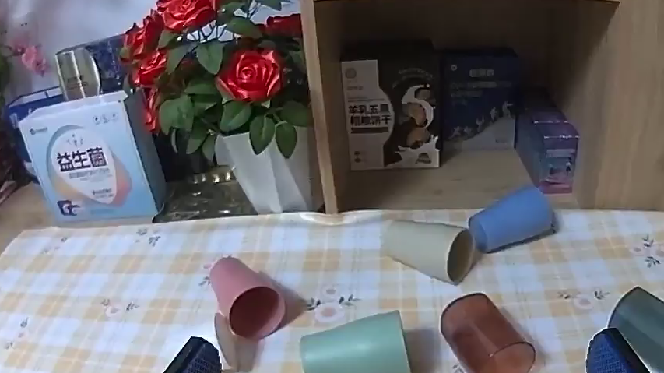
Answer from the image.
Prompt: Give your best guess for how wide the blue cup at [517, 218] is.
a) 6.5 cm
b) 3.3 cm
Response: a

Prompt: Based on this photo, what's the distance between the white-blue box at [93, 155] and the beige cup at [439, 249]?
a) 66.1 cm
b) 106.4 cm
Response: a

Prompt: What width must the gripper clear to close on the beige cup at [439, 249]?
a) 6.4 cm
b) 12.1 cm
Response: a

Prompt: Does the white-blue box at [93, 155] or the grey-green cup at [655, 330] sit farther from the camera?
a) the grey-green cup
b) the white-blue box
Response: b

